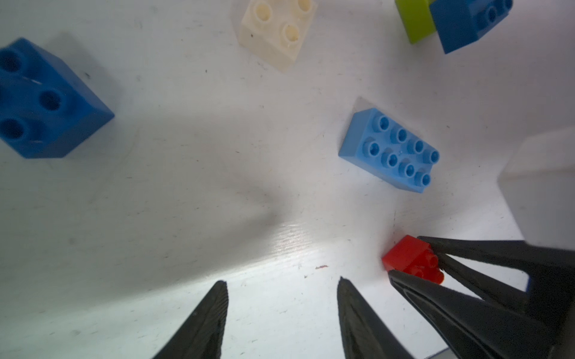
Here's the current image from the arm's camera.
I need to know whether the green brick @ x=413, y=22 is less than 100 millimeters from the hand's fingertips. Reply YES or NO.
NO
How far do the arm's fingertips sit from the lone dark blue brick @ x=47, y=103? (in millimetres)
124 millimeters
Which vertical adjustment, up or down in the camera picture, aims the jaws straight at the white brick @ x=276, y=31?
up
How far to the side of the end effector does the white brick @ x=276, y=31 lie? (in millimetres)
4 millimeters to the left
If the hand keeps moving straight where it points, how far until the fingertips are level with the white brick @ x=276, y=31? (in millimetres)
60 millimeters
